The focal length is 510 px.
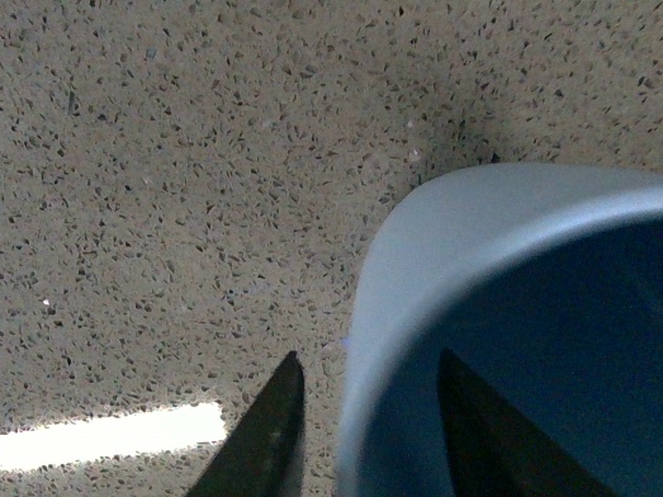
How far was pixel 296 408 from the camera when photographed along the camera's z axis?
3.18 inches

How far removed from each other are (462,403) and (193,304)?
0.106 metres

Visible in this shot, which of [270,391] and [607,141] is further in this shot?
[607,141]

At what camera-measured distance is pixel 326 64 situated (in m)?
0.152

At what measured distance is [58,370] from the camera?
17.0 cm

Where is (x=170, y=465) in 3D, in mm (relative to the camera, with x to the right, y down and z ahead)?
(-58, 79, 178)

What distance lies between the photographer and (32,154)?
156mm

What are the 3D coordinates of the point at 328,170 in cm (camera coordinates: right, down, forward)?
(-0.1, -2.4, 15.8)

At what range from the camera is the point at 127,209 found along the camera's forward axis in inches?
6.28

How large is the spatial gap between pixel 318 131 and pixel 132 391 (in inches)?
4.29

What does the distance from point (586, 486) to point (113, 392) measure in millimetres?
154

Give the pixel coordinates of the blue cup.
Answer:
[467,222]

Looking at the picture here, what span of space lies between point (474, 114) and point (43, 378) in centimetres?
16.8

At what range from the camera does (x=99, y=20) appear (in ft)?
0.487

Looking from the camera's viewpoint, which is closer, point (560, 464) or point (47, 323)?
point (560, 464)

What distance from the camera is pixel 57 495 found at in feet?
0.590

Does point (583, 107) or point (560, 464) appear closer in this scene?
point (560, 464)

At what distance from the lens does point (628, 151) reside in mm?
158
